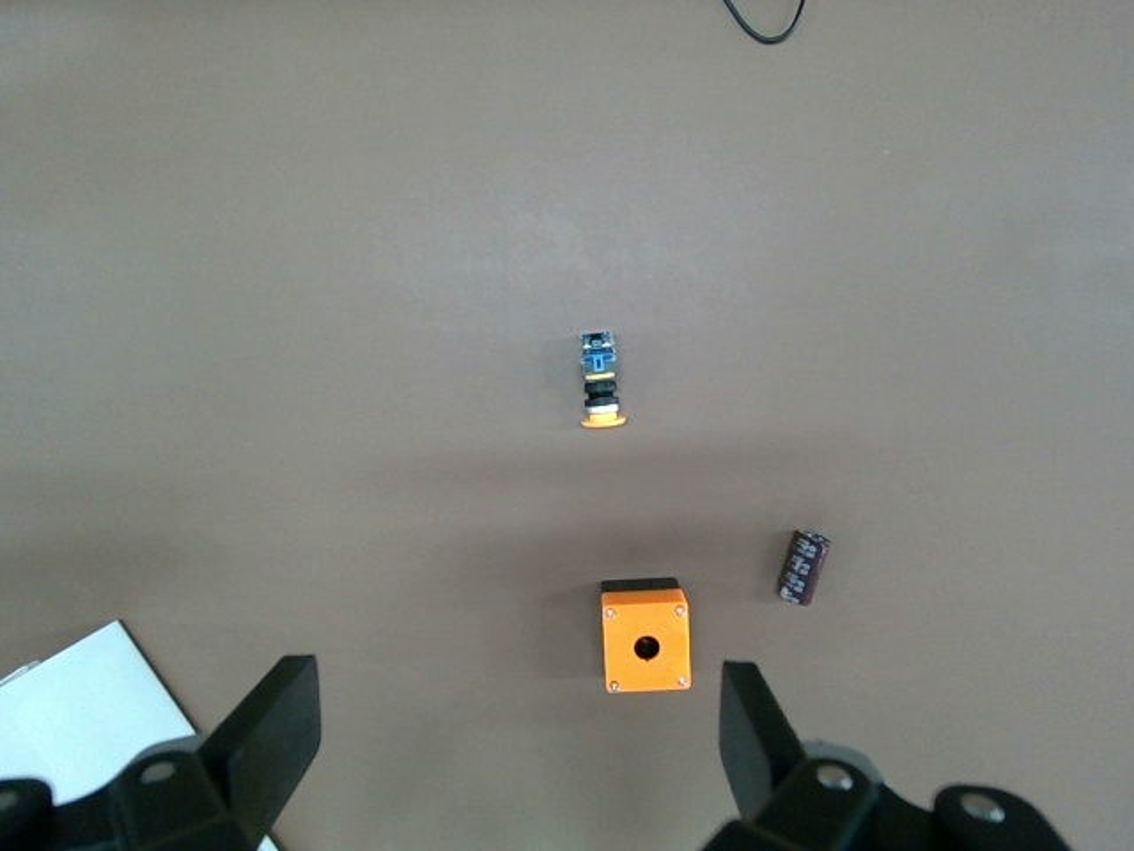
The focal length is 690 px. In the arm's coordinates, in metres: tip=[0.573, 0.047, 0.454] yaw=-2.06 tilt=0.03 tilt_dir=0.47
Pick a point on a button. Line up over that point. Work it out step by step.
Button: pixel (601, 380)
Going straight down, the gripper lands at: (568, 445)
Gap right in the image ~ 0.029 m
Gap up in the image ~ 0.060 m
Image right, in the arm's axes = (cos(yaw), sin(yaw)) = (cos(-2.06), sin(-2.06)) = (-0.470, -0.883)
Image up, in the arm's axes = (-sin(yaw), cos(yaw)) = (0.883, -0.470)
Move = gap right * image right + gap up * image up = 0.029 * (-0.470, -0.883) + 0.060 * (0.883, -0.470) = (0.039, -0.054) m
New position = tip + move = (0.573, 0.047) + (0.039, -0.054) = (0.612, -0.007) m
Length of the move = sqrt(0.039**2 + (-0.054)**2) = 0.067 m
Lined up to begin with (within 0.02 m)? 0.067 >= 0.02, so no
